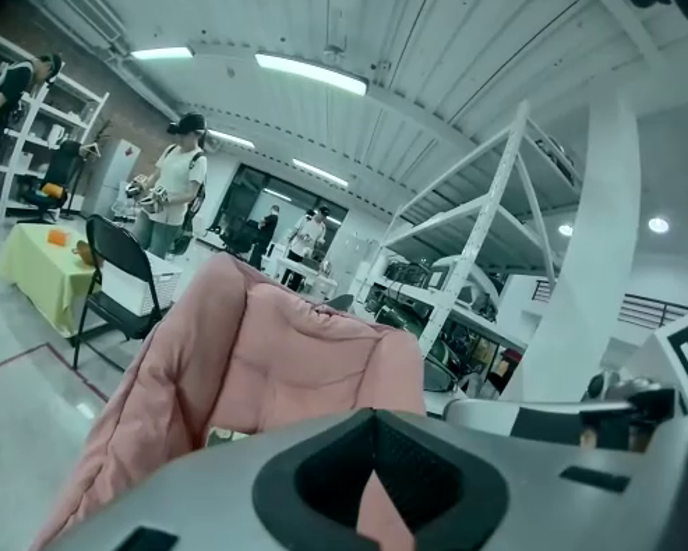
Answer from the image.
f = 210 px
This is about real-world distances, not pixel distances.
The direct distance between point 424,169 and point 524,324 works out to four hundred thirty-three centimetres.
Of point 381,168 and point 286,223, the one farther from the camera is point 286,223.
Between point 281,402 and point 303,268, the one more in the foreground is point 281,402.
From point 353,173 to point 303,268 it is two hundred fifty-four centimetres.
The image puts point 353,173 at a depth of four hundred seventeen centimetres.
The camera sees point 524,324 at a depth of four hundred centimetres.
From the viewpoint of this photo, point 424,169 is three hundred thirteen centimetres away.
